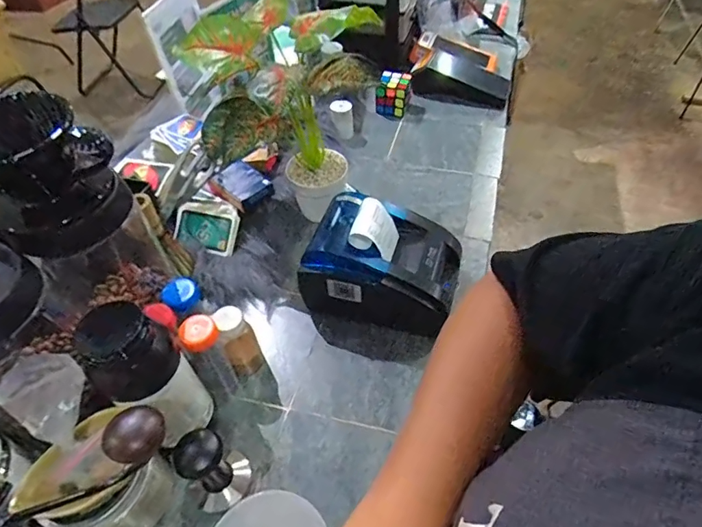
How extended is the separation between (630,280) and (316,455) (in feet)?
1.131

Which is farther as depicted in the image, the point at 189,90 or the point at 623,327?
the point at 189,90

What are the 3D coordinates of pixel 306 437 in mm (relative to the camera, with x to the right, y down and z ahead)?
(-45, 181, 494)

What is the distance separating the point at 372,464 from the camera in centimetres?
47.2

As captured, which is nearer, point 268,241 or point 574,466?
point 574,466

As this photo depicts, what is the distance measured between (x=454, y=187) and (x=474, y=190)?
32 millimetres

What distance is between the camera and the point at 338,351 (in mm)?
558

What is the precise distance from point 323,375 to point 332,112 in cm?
47.0

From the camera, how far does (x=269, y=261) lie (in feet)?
2.103

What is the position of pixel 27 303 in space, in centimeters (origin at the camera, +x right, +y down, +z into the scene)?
(-24.3, 3.0, 37.0)

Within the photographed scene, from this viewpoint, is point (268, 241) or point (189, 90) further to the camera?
point (189, 90)

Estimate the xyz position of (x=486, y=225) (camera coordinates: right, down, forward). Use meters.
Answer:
(0.197, -0.055, 0.673)

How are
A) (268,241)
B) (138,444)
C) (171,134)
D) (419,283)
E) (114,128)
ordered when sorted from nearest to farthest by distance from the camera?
1. (138,444)
2. (419,283)
3. (268,241)
4. (171,134)
5. (114,128)

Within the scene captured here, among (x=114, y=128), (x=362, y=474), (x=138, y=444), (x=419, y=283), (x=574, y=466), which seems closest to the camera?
(x=574, y=466)

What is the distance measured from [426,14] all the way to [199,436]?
0.926m

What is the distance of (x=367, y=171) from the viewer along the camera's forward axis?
765 millimetres

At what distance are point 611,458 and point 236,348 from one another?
0.404 metres

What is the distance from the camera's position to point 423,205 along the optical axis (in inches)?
28.43

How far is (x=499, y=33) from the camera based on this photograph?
1.050m

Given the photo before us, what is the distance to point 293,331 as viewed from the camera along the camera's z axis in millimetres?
581

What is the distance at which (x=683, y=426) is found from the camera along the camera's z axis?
0.628 feet

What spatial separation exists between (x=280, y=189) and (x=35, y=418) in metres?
0.433

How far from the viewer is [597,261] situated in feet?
0.941
